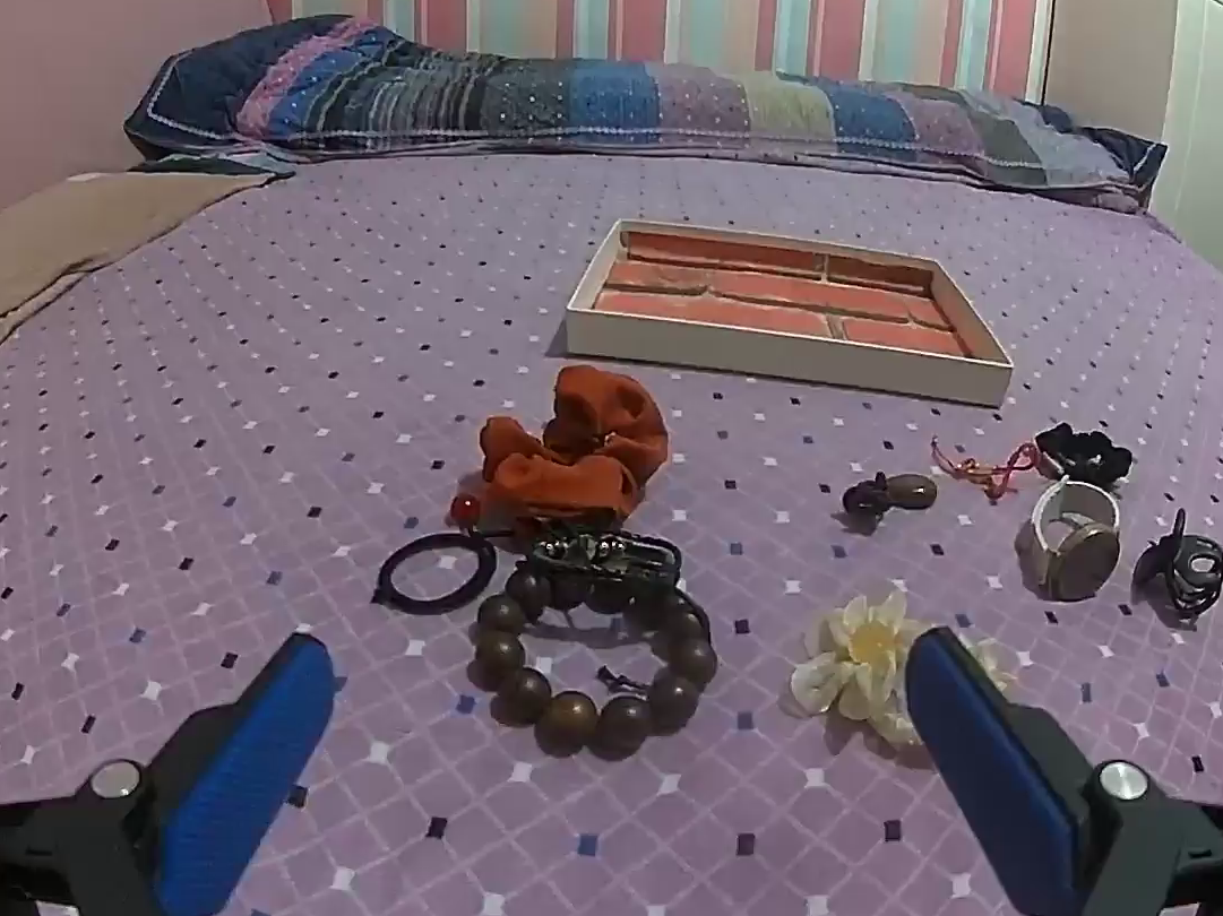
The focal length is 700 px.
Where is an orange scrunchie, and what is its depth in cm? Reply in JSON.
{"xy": [603, 444], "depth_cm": 34.0}
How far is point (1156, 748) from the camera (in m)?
0.210
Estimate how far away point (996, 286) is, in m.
0.685
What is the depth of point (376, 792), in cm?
21.3
